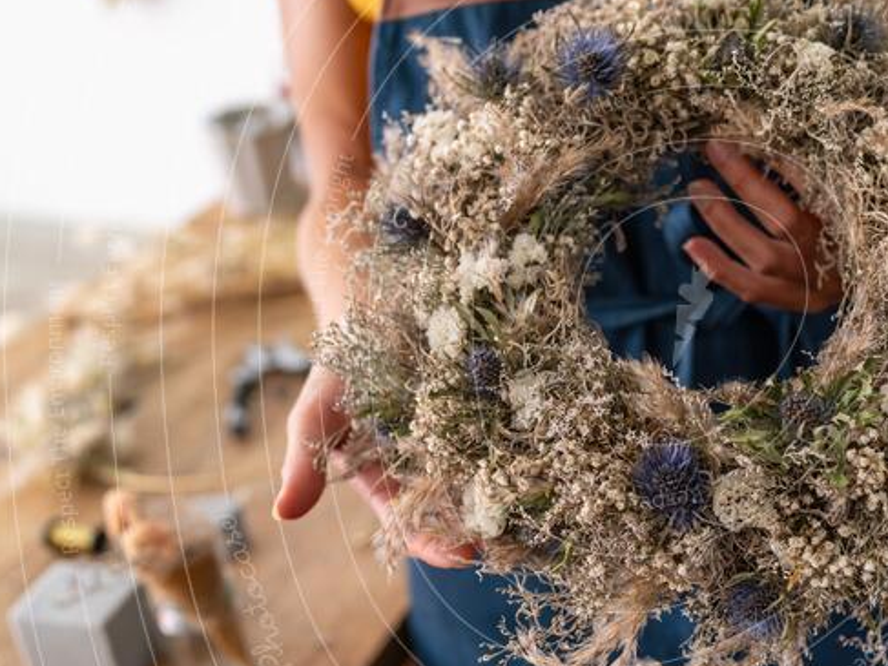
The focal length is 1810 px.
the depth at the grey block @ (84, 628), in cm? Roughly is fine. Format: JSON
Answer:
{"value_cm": 108}
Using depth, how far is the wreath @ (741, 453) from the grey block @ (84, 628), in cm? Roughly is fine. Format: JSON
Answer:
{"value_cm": 46}
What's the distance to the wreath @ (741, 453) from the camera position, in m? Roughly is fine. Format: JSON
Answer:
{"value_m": 0.86}
